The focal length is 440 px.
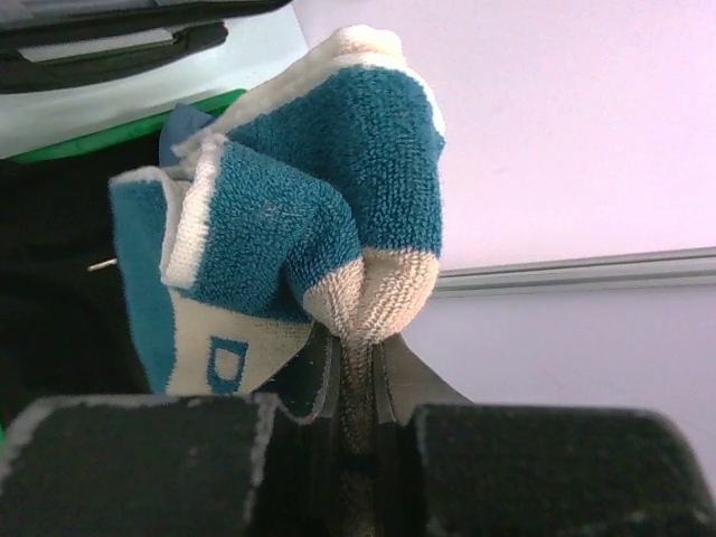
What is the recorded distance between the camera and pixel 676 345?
0.487m

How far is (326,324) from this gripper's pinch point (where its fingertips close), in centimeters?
4.0

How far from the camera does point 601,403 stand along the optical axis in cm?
46.9

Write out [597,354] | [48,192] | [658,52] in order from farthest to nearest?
[597,354] > [658,52] > [48,192]

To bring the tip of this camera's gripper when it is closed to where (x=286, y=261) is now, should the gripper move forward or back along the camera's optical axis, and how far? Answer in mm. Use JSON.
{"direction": "back", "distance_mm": 41}

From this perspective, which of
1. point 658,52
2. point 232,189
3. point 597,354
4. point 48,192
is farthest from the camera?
point 597,354

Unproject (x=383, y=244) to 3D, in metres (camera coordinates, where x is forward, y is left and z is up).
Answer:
(0.105, -0.005, 0.007)

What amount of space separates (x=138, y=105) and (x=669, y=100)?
52.1 centimetres

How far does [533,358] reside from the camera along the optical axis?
537 millimetres

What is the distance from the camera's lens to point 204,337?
136mm

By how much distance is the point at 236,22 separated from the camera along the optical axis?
1.618ft

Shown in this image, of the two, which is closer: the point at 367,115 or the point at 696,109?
the point at 367,115

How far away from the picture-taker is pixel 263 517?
0.031 meters

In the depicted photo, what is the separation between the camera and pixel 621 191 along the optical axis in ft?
1.683

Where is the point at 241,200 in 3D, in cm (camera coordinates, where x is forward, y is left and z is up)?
(10.3, 2.9, 1.7)

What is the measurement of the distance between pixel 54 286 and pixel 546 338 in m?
0.518

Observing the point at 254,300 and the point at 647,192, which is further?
the point at 647,192

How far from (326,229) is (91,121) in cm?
34.6

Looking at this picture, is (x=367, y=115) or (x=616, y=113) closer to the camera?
(x=367, y=115)

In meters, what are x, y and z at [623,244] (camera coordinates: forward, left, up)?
(0.544, -0.327, 0.034)

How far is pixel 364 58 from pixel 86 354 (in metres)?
0.277

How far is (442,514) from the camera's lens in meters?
0.030

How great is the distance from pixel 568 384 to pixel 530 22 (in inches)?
15.75

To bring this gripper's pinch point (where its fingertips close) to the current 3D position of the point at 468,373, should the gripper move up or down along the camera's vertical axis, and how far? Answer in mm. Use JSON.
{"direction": "down", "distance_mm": 110}

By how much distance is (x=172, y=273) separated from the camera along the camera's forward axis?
107 millimetres

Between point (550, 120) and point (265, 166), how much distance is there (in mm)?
491

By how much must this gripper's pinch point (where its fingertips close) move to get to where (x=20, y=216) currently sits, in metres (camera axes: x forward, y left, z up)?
(0.095, 0.192, 0.048)
